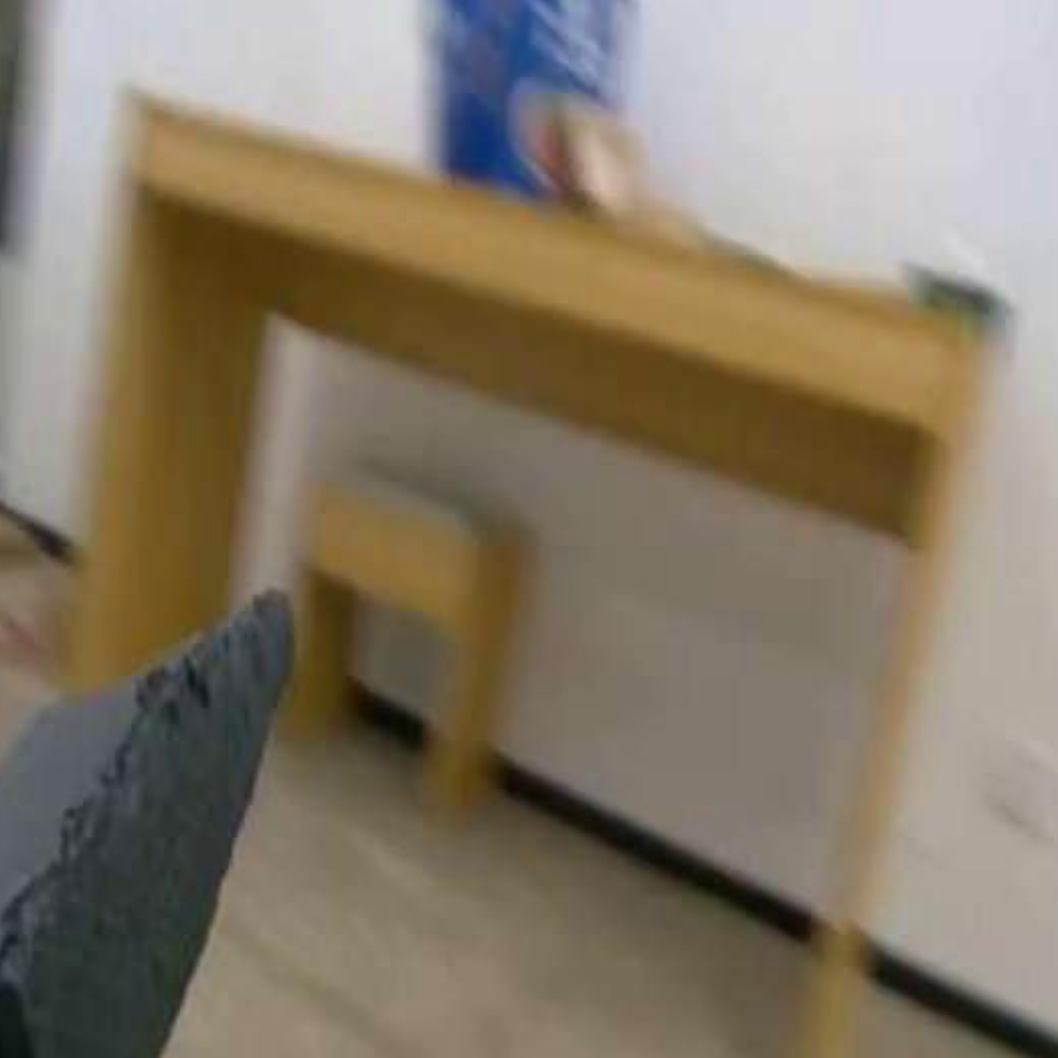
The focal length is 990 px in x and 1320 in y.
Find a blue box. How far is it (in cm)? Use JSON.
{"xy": [526, 53], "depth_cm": 144.9}
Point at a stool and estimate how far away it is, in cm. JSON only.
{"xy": [417, 599], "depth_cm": 173.1}
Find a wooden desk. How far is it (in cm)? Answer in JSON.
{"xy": [557, 302], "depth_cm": 137.0}
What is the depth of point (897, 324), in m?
1.214
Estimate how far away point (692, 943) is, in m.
1.669
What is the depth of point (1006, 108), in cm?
156.8
